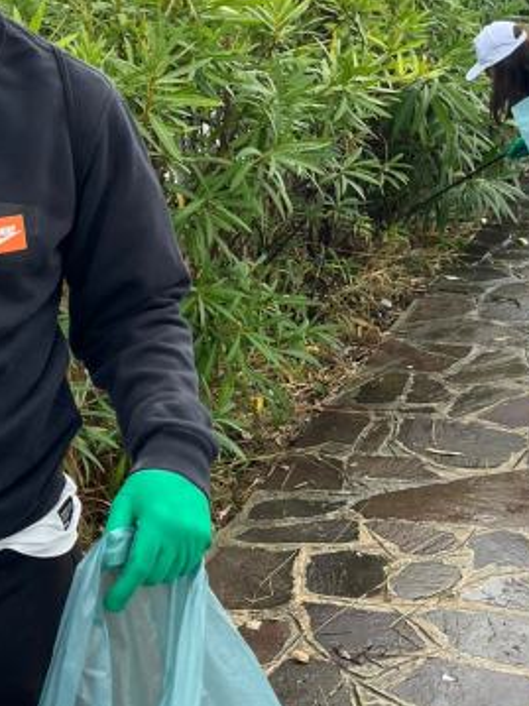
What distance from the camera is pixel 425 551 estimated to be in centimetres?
391

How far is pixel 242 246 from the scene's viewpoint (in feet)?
15.5

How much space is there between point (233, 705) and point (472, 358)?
416cm

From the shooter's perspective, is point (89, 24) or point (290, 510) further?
point (290, 510)

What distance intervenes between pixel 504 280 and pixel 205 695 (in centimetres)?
549

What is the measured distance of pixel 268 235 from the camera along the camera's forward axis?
4969 mm

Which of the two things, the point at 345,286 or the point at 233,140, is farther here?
the point at 345,286

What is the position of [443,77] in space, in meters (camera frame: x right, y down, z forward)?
(0.91, -1.39, 6.01)

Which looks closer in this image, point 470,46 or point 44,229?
point 44,229

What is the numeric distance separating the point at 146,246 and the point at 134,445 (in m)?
0.27

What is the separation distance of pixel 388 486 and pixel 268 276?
42.5 inches

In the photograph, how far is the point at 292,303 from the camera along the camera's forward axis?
4.96 metres

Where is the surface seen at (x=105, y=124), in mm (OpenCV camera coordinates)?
(-215, -308, 1612)

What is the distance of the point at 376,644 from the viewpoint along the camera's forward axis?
11.3ft

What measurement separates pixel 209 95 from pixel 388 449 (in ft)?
5.51

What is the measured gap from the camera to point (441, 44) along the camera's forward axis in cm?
629

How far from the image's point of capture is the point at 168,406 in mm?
1641

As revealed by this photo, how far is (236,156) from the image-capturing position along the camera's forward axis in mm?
3895

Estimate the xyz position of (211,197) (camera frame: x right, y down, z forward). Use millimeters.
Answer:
(-166, -486, 3750)

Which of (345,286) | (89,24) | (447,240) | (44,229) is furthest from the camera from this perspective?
(447,240)

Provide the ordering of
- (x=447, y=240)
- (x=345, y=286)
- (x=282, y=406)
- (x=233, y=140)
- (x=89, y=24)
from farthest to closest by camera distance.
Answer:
1. (x=447, y=240)
2. (x=345, y=286)
3. (x=282, y=406)
4. (x=233, y=140)
5. (x=89, y=24)

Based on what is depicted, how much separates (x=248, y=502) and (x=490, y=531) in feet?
2.83

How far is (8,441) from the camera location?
1575mm
